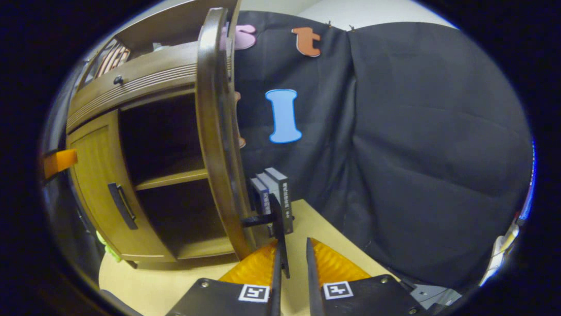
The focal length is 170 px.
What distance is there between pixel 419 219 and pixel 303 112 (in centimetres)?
84.3

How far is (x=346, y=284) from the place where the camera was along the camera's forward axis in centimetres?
5.3

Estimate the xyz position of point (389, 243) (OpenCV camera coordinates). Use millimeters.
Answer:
(610, 524, 653)

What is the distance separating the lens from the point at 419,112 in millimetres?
494

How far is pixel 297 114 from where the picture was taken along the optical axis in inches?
32.54

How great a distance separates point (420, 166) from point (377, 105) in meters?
0.40

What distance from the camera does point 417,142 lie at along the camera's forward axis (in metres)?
0.53

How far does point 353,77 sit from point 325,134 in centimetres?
45.3

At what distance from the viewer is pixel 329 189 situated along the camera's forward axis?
0.95 m

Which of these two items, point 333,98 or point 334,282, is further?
point 333,98

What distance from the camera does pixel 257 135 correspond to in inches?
31.42

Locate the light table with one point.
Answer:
[180,287]

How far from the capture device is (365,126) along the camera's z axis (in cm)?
78.5

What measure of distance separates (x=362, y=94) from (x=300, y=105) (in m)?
0.35

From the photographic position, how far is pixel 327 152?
894mm

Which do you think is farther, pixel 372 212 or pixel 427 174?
pixel 372 212

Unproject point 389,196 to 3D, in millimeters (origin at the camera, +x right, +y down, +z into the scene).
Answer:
(542, 207, 671)

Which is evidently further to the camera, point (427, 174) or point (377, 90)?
point (377, 90)
